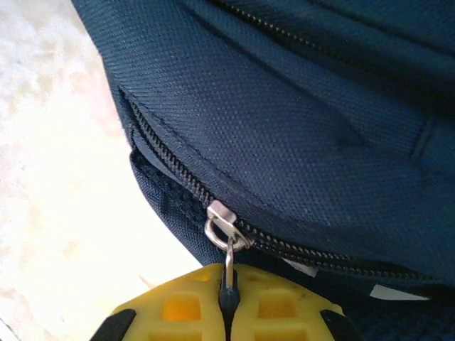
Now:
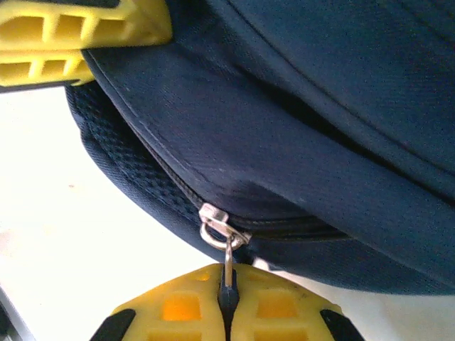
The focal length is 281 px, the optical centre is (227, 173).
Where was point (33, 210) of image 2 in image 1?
out of view
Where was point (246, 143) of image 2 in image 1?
moved
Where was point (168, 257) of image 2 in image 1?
[57, 148]
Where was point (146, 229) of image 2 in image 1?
[38, 124]
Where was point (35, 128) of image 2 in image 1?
out of view
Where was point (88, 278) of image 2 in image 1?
out of view
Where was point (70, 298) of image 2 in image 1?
out of view
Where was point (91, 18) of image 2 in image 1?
out of view
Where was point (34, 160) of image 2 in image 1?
out of view
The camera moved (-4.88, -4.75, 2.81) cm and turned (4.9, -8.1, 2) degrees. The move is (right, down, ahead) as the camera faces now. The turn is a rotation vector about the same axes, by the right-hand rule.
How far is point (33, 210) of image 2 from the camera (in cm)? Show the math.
Same point in image 1: out of view, so can't triangulate
Depth by eye ≈ 21.1 cm
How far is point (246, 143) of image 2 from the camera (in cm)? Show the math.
Same point in image 1: it moved, so can't triangulate
Depth by eye ≈ 7.8 cm
